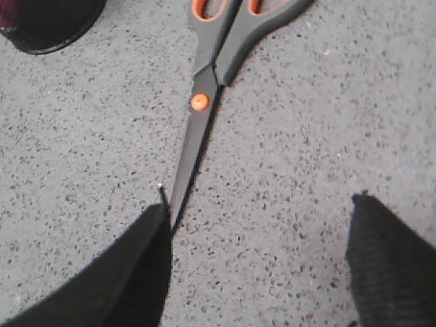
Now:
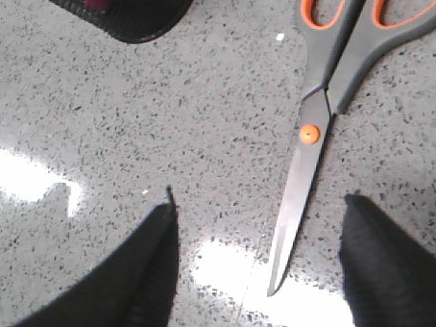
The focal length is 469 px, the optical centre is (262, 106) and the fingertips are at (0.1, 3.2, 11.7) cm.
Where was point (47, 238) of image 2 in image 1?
out of view
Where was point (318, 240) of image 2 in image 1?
[208, 190]
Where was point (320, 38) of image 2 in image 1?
[209, 28]
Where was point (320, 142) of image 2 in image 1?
[209, 108]
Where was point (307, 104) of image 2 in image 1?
[199, 79]
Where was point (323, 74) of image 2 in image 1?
[211, 53]
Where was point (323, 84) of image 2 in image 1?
[212, 61]
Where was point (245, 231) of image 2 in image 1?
[141, 194]
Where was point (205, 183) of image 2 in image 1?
[104, 160]
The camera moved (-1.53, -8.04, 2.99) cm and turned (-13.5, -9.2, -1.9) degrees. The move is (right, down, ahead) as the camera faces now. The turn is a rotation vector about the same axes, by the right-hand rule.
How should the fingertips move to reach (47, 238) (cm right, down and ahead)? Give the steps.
Match in image 1: out of view, so can't triangulate
Depth ≈ 29.7 cm
Right of the camera = (x - centre x) × depth / focal length = (47 - 262) × 29.7 / 469 = -13.6 cm
Down from the camera = (y - centre y) × depth / focal length = (238 - 106) × 29.7 / 469 = 8.4 cm
From the fingertips = (right, down, depth) - fingertips = (-13.6, 8.4, 29.7) - (0.1, 3.2, 11.7) = (-13.7, 5.2, 18.0) cm
If I closed now, would that point be between the fingertips? no
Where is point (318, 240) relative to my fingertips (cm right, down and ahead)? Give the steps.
Match in image 1: (208, 190)
Lens distortion: small
With the camera's turn undone = (208, 190) rotated by (13.5, 9.2, 1.9) degrees = (283, 78)
Disparity in y = 78 - 240 = -162 px
Pixels from centre = 78 - 106 = -28 px
Depth = (focal length × move down - pixels from centre × move ahead) / disparity = (469 × (-8.04) - (-28) × 2.99) / (-162) = (-3770.76 - (-83.72)) / (-162) = -3687.04 / (-162) = 22.8 cm
Right of the camera = (x - centre x) × depth / focal length = (318 - 262) × 22.8 / 469 = 2.7 cm
Down from the camera = (y - centre y) × depth / focal length = (240 - 106) × 22.8 / 469 = 6.5 cm
From the fingertips = (right, down, depth) - fingertips = (2.7, 6.5, 22.8) - (0.1, 3.2, 11.7) = (2.6, 3.3, 11.1) cm
If I closed now, would that point be between the fingertips? no
